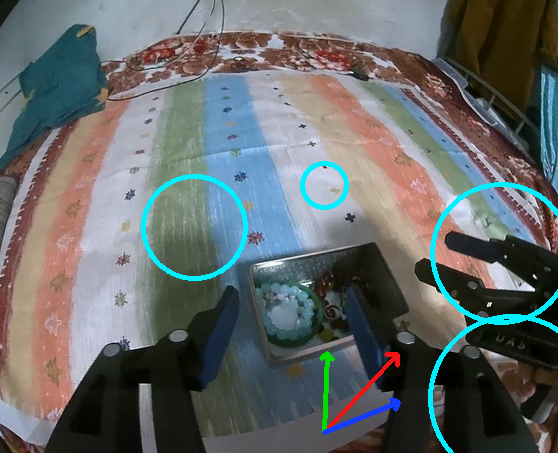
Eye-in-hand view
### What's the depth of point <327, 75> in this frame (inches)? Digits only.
27

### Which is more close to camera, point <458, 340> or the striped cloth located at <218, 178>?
point <458, 340>

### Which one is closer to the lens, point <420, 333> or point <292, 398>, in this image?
point <292, 398>

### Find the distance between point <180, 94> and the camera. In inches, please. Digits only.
21

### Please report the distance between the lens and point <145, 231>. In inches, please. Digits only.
12

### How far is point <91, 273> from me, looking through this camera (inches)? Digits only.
10

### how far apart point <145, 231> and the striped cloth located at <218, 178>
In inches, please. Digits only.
5

